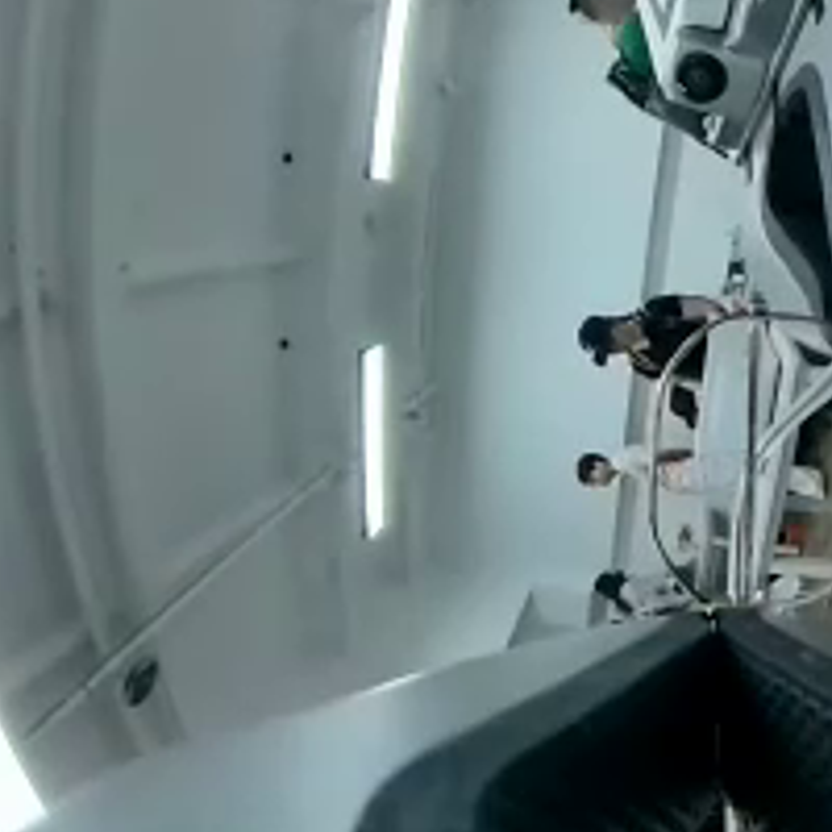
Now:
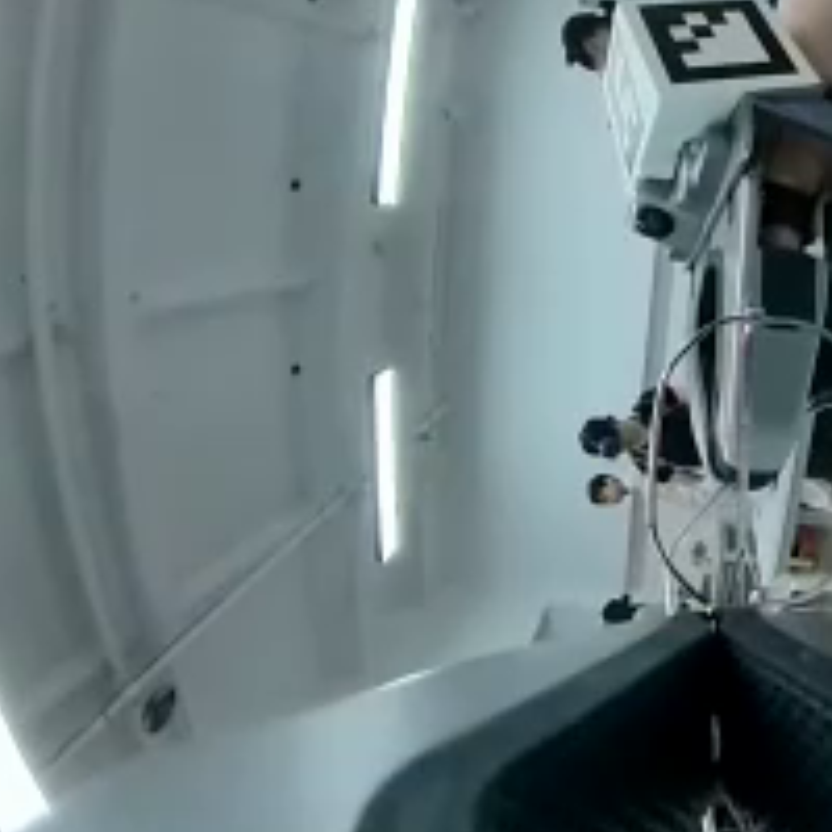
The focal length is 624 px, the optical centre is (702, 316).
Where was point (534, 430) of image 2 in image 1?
[523, 412]
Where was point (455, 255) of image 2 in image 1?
[447, 234]
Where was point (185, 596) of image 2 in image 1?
[169, 570]
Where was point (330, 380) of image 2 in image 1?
[319, 356]
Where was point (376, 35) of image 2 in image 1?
[373, 8]
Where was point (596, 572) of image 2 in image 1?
[583, 551]
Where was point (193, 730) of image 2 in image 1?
[182, 719]
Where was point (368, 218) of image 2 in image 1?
[360, 193]
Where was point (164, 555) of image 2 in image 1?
[149, 528]
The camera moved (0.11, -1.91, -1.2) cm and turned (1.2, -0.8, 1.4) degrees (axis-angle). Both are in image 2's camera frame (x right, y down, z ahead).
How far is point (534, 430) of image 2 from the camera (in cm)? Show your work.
In image 1: (523, 412)
Lens distortion: small
With the camera's turn undone = (523, 412) rotated by (-1.2, 0.8, -1.4) degrees = (534, 429)
Parallax in y = 429 - 430 = -1 px, too small to triangulate
Depth by eye: about 497.0 cm
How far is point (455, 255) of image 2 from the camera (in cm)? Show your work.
In image 1: (447, 234)
Lens distortion: too large to triangulate
Depth by eye: about 486.7 cm
